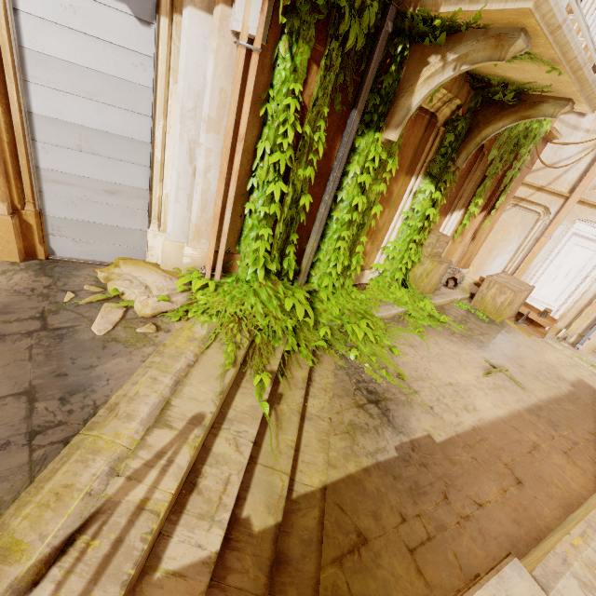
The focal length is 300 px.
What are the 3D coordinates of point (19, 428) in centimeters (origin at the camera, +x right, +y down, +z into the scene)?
(-200, 94, 214)

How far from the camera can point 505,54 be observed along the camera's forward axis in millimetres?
3303

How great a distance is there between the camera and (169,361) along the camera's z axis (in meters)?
2.97

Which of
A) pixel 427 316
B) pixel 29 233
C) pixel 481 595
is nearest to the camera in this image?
pixel 481 595

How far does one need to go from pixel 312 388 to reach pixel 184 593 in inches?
97.1

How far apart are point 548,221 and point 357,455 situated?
12039 mm

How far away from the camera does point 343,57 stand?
3746 mm

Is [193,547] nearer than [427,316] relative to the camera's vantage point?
Yes

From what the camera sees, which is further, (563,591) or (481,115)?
(481,115)

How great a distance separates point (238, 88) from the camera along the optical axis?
3.03 metres

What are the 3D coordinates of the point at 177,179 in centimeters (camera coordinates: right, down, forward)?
(-148, -146, 366)

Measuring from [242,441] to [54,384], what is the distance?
5.43 ft

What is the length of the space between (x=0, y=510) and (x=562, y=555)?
11.2 ft

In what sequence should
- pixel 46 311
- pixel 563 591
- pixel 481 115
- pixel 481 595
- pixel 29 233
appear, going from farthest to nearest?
pixel 481 115
pixel 29 233
pixel 46 311
pixel 563 591
pixel 481 595

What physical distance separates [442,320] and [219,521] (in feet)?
20.1

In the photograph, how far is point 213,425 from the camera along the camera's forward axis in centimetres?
276

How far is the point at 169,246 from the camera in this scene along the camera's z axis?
4039 millimetres

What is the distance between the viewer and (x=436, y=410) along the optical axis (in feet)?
14.3

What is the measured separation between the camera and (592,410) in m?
5.60

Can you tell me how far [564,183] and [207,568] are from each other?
46.7ft

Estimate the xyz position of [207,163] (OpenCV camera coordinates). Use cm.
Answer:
(-108, -160, 354)

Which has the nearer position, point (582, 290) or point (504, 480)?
point (504, 480)

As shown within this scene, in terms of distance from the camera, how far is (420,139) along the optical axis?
568cm
